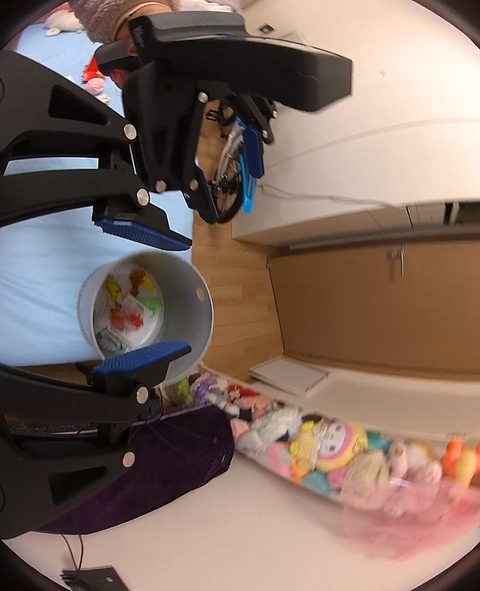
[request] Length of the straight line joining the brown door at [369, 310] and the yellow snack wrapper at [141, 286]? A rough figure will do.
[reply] My estimate is 125 centimetres.
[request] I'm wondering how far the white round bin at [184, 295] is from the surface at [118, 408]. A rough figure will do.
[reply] Roughly 42 centimetres in a straight line.
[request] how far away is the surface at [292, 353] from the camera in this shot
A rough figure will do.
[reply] Depth: 181 centimetres.
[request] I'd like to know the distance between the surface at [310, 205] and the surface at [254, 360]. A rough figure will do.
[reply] Best guess: 112 centimetres.
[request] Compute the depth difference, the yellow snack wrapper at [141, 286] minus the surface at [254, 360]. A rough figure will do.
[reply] My estimate is -106 centimetres.
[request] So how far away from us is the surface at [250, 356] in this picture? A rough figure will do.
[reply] About 161 centimetres.
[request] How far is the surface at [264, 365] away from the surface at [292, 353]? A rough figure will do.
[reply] Close to 28 centimetres.
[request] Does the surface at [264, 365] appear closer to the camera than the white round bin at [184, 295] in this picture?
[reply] nope
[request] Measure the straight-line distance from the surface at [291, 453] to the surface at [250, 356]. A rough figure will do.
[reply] ~110 centimetres
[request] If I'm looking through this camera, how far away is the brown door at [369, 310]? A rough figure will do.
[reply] The camera is 124 centimetres from the brown door at [369, 310].
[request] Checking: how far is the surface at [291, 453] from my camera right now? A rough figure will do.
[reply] Around 51 centimetres.
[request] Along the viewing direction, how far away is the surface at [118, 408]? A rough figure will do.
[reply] Estimated at 7 centimetres.
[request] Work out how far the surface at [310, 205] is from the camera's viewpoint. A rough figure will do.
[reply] That's 103 centimetres.
